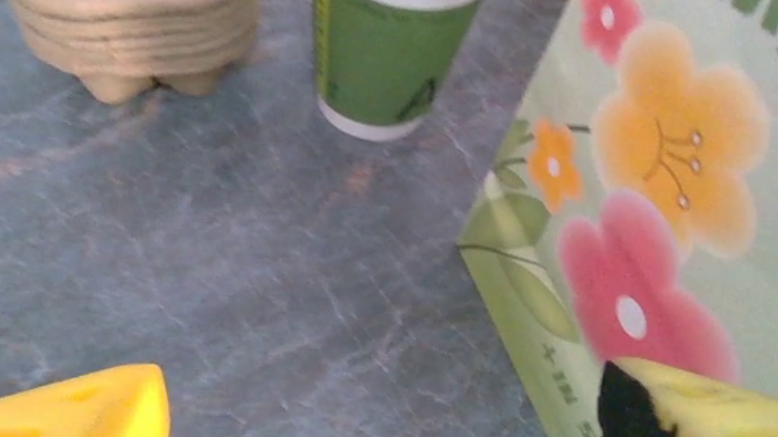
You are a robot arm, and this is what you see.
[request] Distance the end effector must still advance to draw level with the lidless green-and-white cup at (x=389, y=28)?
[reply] 17.8 cm
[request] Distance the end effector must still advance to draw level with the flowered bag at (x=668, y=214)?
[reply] 5.9 cm
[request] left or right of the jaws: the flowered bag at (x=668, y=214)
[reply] Right
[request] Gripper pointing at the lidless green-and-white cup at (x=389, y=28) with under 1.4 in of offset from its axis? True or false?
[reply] True
